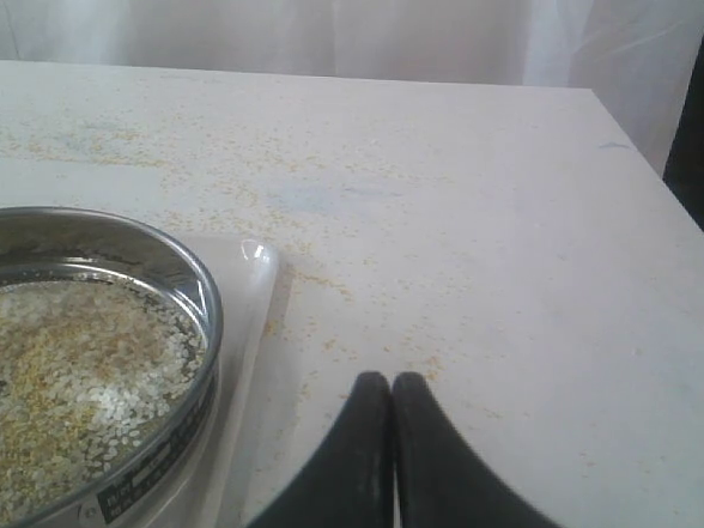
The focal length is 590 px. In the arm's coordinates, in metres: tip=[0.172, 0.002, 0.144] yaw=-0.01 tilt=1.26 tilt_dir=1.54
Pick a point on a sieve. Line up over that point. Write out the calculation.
Sieve: pixel (70, 359)
Where the gripper would land: below the image
Error right in the image ≈ -0.151 m
Error up in the image ≈ 0.141 m
Image right, in the arm's axes = (cos(yaw), sin(yaw)) = (cos(-0.01), sin(-0.01)) = (1.000, -0.010)
Image up, in the arm's axes = (-sin(yaw), cos(yaw)) = (0.010, 1.000)
Move = error right × image right + error up × image up = -0.151 × (1.000, -0.010) + 0.141 × (0.010, 1.000) = (-0.150, 0.143) m
Target = tip + move = (0.172, 0.002) + (-0.150, 0.143) = (0.022, 0.145) m
Distance to move = √((-0.150)² + 0.143²) = 0.207 m
Already lined up (within 0.02 m)? 0.207 ≥ 0.02, so no
